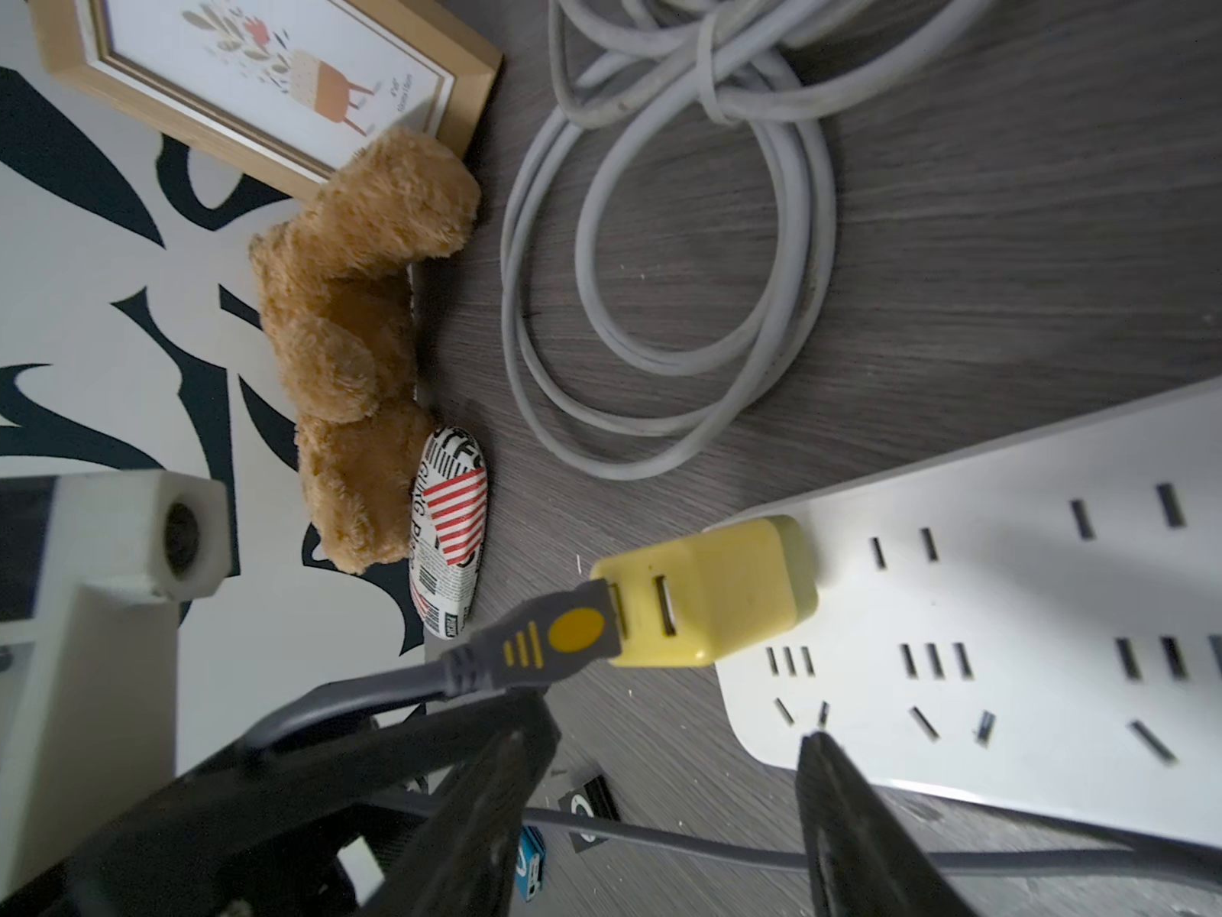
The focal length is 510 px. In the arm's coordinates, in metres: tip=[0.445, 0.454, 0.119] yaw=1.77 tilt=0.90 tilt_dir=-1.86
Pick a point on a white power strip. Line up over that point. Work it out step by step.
White power strip: pixel (1117, 628)
Spot straight below the gripper: (843, 655)
Gap right in the image ≈ 0.054 m
Gap up in the image ≈ 0.023 m
Image right, in the arm's axes = (cos(yaw), sin(yaw)) = (cos(1.77), sin(1.77)) = (-0.198, 0.980)
Image up, in the arm's axes = (-sin(yaw), cos(yaw)) = (-0.980, -0.198)
Move = gap right × image right + gap up × image up = 0.054 × (-0.198, 0.980) + 0.023 × (-0.980, -0.198) = (-0.033, 0.048) m
Goal = tip + move = (0.445, 0.454) + (-0.033, 0.048) = (0.412, 0.502) m
Distance to move = √((-0.033)² + 0.048²) = 0.058 m
Lined up already (within 0.02 m)? 0.058 ≥ 0.02, so no
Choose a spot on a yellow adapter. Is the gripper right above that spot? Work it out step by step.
Yellow adapter: pixel (715, 590)
Spot straight below the gripper: (843, 655)
Gap right in the image ≈ -0.011 m
Gap up in the image ≈ 0.023 m
Image right, in the arm's axes = (cos(yaw), sin(yaw)) = (cos(1.77), sin(1.77)) = (-0.198, 0.980)
Image up, in the arm's axes = (-sin(yaw), cos(yaw)) = (-0.980, -0.198)
Move = gap right × image right + gap up × image up = -0.011 × (-0.198, 0.980) + 0.023 × (-0.980, -0.198) = (-0.020, -0.015) m
Goal = tip + move = (0.445, 0.454) + (-0.020, -0.015) = (0.425, 0.439) m
Distance to move = √((-0.020)² + (-0.015)²) = 0.025 m
Lined up (within 0.02 m)? 0.025 ≥ 0.02, so no
